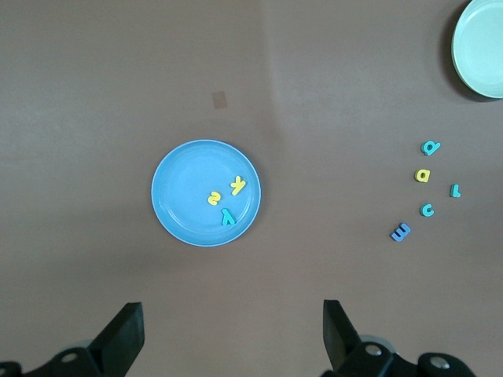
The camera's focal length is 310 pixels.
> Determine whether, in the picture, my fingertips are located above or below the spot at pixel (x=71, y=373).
Above
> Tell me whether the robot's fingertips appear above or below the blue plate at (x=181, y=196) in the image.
Below
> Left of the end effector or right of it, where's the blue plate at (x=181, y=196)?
Left
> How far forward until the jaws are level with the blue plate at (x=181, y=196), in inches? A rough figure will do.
16 in
